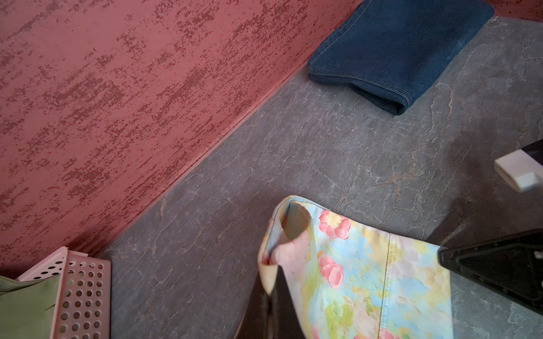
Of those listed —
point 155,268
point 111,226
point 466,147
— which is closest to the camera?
point 466,147

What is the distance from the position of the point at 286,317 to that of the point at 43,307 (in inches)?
18.85

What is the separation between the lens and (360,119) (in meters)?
0.341

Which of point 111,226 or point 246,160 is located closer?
point 246,160

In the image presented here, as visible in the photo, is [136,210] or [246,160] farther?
[136,210]

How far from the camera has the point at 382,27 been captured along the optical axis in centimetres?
37.2

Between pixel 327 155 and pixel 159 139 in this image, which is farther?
pixel 159 139

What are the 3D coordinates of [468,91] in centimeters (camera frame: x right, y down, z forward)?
(30.7, -11.3, 30.1)

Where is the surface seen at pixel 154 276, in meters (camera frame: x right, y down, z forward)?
(-0.204, 0.174, 0.332)

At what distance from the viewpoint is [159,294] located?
0.314 meters

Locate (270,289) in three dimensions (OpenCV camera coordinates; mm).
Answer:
(0, 45, 77)

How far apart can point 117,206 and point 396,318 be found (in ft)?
1.617

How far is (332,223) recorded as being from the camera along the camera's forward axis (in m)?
0.267

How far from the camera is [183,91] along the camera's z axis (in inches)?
13.62

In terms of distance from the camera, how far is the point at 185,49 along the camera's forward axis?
311mm

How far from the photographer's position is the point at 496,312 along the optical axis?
19.3 centimetres

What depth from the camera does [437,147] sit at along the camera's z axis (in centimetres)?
27.9

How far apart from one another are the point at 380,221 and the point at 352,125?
0.524 ft

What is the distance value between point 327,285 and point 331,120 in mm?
255

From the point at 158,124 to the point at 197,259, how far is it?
9.25 inches

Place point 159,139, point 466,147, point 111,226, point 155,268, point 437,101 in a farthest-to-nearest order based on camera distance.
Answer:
point 111,226 > point 159,139 > point 155,268 > point 437,101 > point 466,147

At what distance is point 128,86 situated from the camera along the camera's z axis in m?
0.292

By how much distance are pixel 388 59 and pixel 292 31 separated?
0.207 metres
